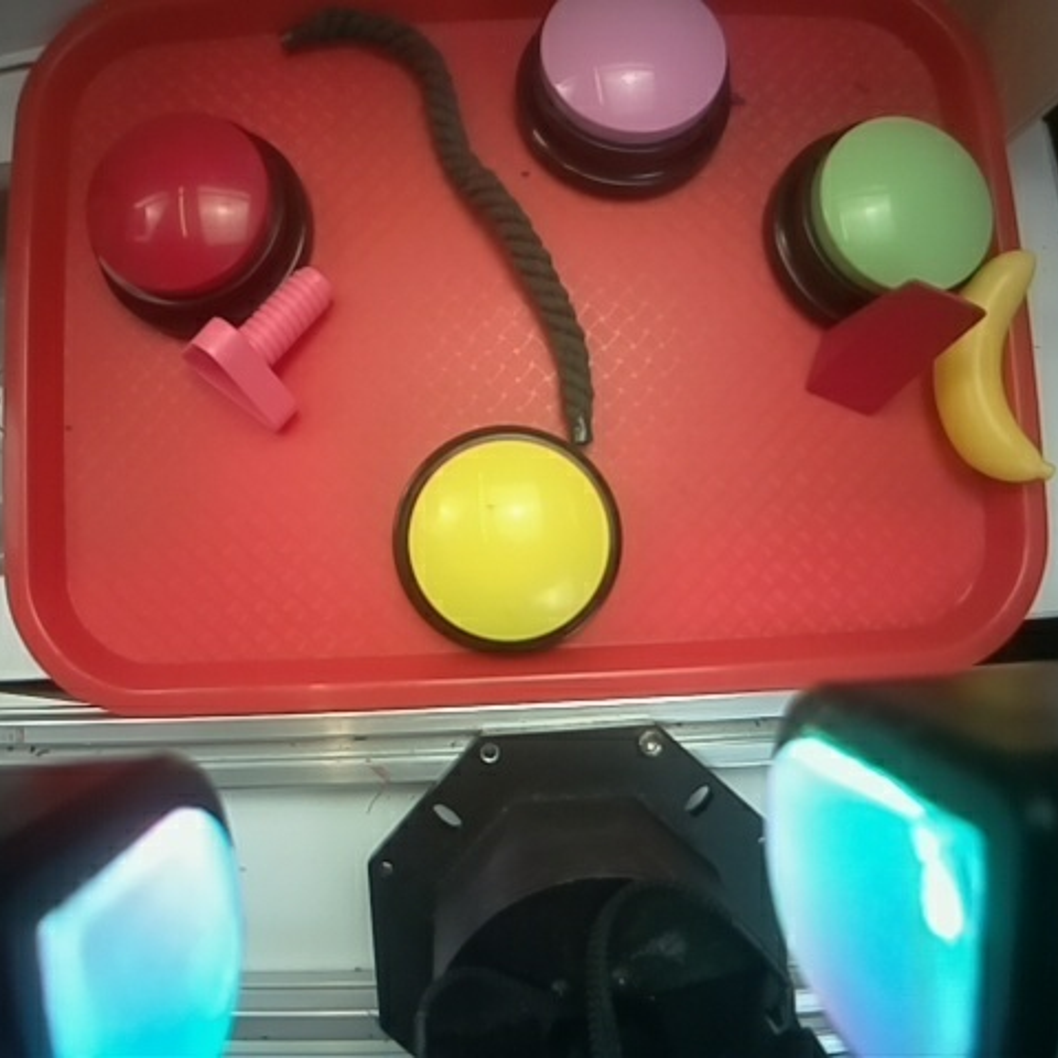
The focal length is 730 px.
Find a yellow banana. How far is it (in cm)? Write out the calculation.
Position in the image: (990, 375)
Edge pixels: (979, 269), (998, 479)
Apparent size = √((998 − 979)² + (479 − 269)²) = 211 px
Real size ≈ 8.2 cm
Distance = focal length × real size ÷ apparent size = 730 × 8.2 ÷ 211 = 28.4 cm
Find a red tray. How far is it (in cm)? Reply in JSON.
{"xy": [508, 671], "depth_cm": 27.8}
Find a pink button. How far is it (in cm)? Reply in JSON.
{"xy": [631, 67], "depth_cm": 26.2}
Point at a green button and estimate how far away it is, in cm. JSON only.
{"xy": [902, 199], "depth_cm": 25.7}
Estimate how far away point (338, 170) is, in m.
0.29
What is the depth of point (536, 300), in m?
0.28
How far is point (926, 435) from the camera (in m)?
0.29
